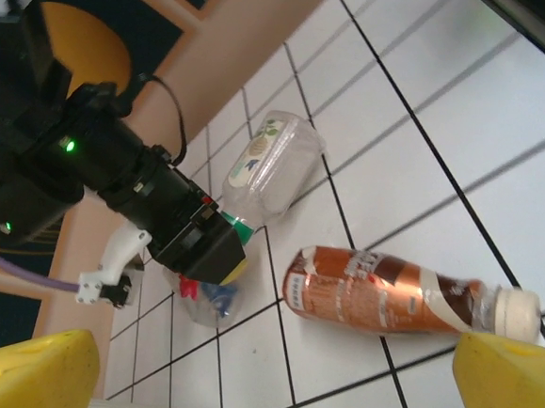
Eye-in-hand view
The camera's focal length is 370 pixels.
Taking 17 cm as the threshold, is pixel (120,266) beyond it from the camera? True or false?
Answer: true
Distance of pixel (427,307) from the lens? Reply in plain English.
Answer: From where the picture was taken, pixel (427,307) is about 22.6 cm away.
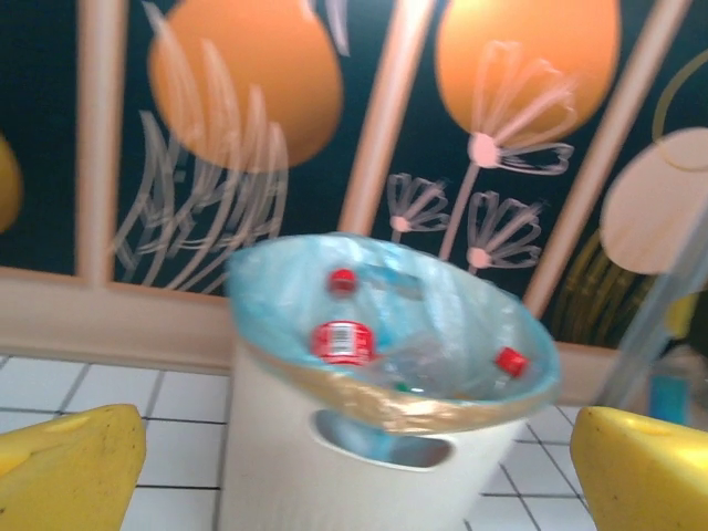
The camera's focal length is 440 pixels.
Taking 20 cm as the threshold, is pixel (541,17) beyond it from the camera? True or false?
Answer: true
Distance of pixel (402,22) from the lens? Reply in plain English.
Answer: From where the picture was taken, pixel (402,22) is about 54.6 cm away.
